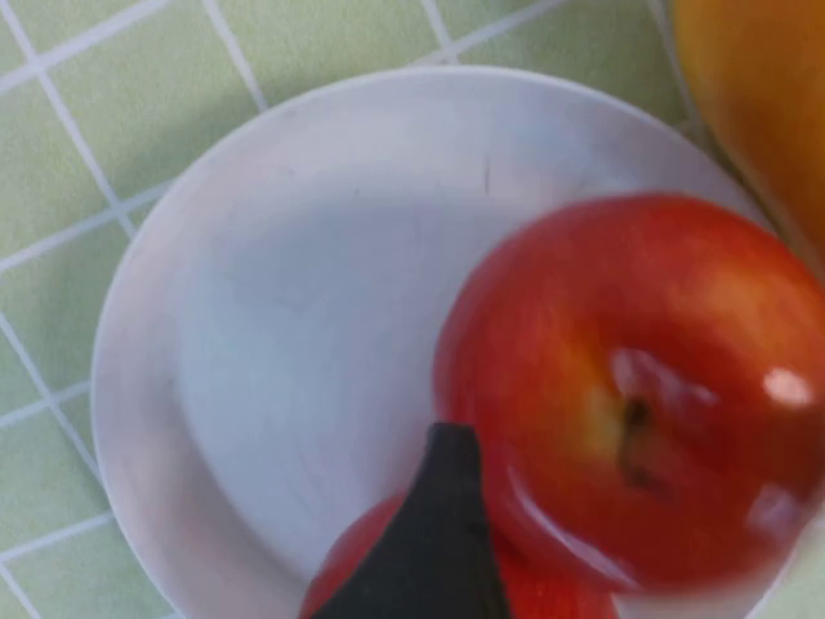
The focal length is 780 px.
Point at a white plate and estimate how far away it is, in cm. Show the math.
Pixel: (297, 324)
Edges: (110, 500), (602, 94)
Apparent span = sqrt((602 - 110)^2 + (500 - 94)^2) = 638 px
Physical span: about 16.6 cm
Depth = focal length * physical span / apparent span = 780 * 16.6 / 638 = 20.3 cm
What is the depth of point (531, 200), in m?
0.200
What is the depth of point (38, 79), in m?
0.206
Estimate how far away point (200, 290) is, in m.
0.212
